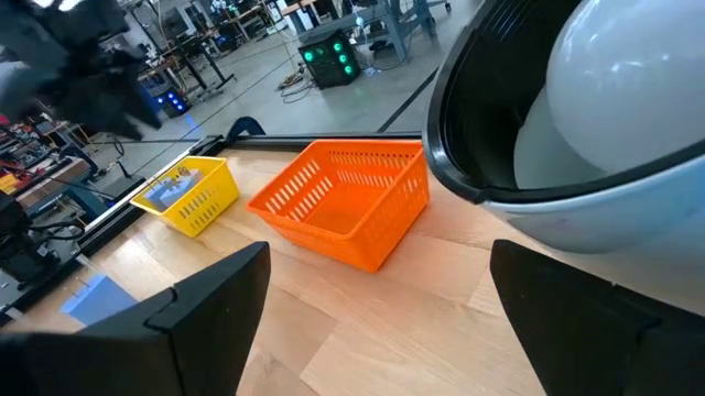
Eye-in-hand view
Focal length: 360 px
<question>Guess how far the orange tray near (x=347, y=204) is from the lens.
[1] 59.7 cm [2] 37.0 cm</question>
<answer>[2] 37.0 cm</answer>
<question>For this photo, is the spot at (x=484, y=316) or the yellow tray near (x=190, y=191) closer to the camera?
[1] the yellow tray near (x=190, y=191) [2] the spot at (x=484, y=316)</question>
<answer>[2] the spot at (x=484, y=316)</answer>
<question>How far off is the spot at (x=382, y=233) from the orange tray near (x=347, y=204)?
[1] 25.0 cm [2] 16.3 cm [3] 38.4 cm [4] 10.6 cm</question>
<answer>[4] 10.6 cm</answer>
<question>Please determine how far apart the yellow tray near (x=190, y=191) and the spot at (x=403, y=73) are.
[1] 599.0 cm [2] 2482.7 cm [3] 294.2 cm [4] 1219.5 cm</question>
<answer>[3] 294.2 cm</answer>
